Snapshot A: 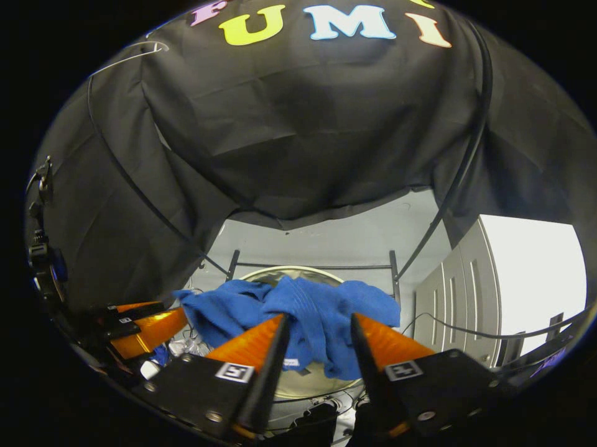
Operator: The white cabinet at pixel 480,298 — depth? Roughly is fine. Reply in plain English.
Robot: Seen from the camera, the white cabinet at pixel 480,298 lies at a depth of 0.25 m.
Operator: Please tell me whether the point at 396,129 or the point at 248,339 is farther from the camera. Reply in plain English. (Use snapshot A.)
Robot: Of the point at 396,129 and the point at 248,339, the more distant from the viewpoint is the point at 396,129.
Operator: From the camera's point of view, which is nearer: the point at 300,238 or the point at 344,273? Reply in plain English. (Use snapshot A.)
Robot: Between the point at 300,238 and the point at 344,273, the one more in the foreground is the point at 344,273.
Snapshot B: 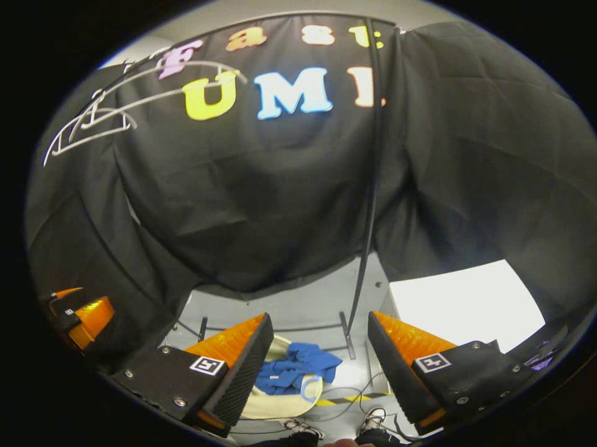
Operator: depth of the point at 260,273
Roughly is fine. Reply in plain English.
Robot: Measured from the camera, the point at 260,273 is 1.15 m away.
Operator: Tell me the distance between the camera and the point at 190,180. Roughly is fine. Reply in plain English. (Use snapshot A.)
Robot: The range from the camera to the point at 190,180 is 0.90 m.
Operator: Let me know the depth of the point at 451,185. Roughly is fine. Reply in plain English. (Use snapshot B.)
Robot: The point at 451,185 lies at roughly 0.64 m from the camera.
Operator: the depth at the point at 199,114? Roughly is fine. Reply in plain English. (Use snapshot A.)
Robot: The depth at the point at 199,114 is 0.64 m.
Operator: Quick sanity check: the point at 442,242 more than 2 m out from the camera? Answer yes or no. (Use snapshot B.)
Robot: No
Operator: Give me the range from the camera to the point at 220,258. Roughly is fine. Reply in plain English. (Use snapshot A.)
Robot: The distance from the camera to the point at 220,258 is 1.05 m.
